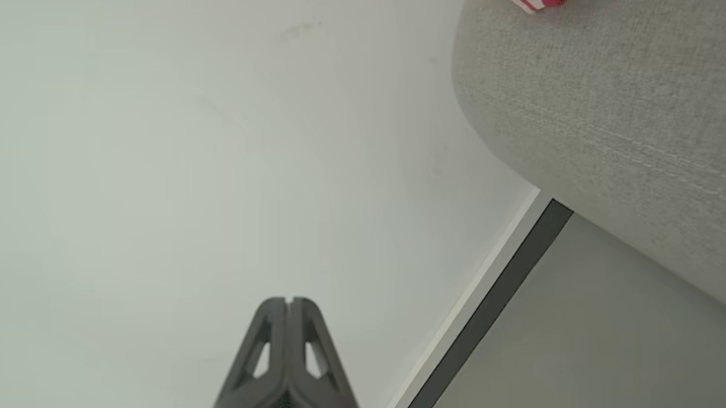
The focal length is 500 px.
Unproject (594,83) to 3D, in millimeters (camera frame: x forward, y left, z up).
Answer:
(270, -113, 58)

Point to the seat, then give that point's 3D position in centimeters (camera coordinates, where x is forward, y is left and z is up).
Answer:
(711, 100), at (20.9, -13.1, 3.8)

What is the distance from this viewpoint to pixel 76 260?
54.6 centimetres

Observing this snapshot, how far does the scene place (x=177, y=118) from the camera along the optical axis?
0.529 metres

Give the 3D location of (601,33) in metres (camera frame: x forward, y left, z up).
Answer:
(0.268, -0.114, 0.081)

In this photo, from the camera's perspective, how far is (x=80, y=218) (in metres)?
0.532

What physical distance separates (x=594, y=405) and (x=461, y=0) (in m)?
0.465

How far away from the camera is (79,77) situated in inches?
19.28

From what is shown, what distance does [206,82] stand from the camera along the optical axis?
0.525 m

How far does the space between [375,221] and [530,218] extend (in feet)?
0.673

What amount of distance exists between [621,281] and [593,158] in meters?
0.385

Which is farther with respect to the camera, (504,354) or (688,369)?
(504,354)

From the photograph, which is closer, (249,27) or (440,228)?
(249,27)

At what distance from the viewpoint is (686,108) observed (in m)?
0.220

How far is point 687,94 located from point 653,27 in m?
0.037

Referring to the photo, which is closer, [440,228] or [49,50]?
[49,50]

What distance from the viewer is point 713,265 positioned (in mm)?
235

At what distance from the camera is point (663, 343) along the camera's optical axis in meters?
0.528
